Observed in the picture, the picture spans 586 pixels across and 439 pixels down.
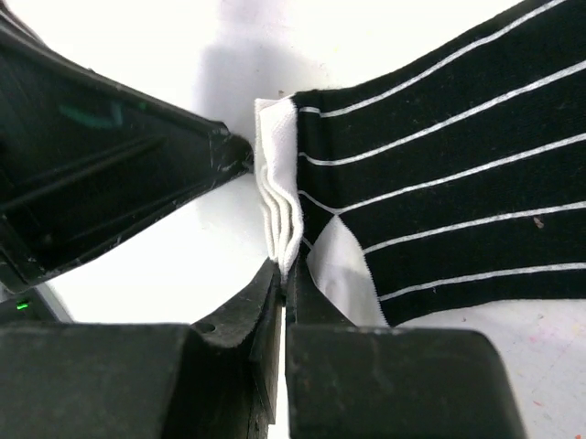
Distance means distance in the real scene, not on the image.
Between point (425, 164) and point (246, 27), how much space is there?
0.329 ft

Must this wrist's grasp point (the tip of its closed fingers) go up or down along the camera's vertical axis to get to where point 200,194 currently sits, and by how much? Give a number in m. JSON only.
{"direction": "up", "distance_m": 0.027}

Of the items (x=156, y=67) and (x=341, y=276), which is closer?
(x=341, y=276)

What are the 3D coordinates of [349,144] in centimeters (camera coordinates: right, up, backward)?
(1.7, 2.6, -12.8)

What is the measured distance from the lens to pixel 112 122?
0.113 meters

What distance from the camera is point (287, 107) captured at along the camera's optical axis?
125 mm

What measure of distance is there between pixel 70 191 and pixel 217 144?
0.050m

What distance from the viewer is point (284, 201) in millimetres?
128

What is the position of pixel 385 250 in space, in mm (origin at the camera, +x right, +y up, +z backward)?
(30, -11, -126)

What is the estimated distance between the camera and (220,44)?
167 mm

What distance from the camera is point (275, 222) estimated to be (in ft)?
0.433

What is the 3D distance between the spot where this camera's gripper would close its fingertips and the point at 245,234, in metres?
0.039

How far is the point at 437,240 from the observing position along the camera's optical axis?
116 millimetres

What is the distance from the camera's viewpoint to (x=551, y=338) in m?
0.107

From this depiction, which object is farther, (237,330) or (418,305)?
(418,305)

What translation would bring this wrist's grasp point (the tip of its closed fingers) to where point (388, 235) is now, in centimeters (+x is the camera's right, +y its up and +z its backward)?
(3.6, 1.2, 2.4)

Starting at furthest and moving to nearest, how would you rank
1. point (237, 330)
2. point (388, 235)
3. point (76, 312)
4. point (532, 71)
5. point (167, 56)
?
point (76, 312) → point (167, 56) → point (388, 235) → point (532, 71) → point (237, 330)

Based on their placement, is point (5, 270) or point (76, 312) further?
point (76, 312)

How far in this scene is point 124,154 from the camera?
11.7 cm

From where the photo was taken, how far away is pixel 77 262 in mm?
111

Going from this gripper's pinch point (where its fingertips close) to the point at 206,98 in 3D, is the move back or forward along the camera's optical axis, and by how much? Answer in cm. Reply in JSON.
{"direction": "forward", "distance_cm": 3.0}

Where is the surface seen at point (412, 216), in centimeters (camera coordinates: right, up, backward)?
(3.7, 0.0, -11.9)

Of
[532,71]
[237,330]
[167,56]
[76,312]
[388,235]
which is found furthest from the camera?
[76,312]

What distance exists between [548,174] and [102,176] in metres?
0.134

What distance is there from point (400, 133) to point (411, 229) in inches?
1.26

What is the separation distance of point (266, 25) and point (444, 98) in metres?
0.083

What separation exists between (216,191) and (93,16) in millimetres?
154
